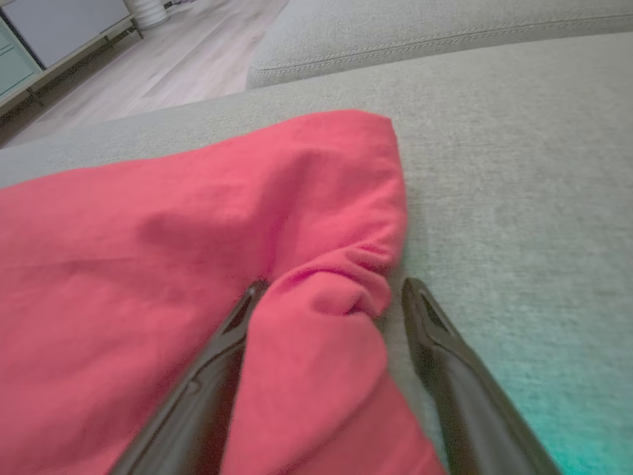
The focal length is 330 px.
Query: When you look at this picture and think about how far things are from the camera, which would you say is nearer, the spot at pixel [629, 206] or the spot at pixel [157, 96]?
Result: spot at pixel [629, 206]
Query: What depth would a depth sensor at the camera report for the spot at pixel [525, 329] (cm)? Digits only.
Result: 8.5
Query: Is the spot at pixel [459, 79] in front of the spot at pixel [211, 20], as seen from the camera?
Result: yes
Query: What is the direct line distance between the spot at pixel [629, 206] and the spot at pixel [525, 329] (cm)? Digits only.
Result: 6.3
Query: Please determine how far apart the spot at pixel [338, 60] and the spot at pixel [211, 20] are. [cm] Digits only.
Result: 238.9
Query: Does the spot at pixel [338, 60] lie beyond 20 cm of the camera?
Result: yes
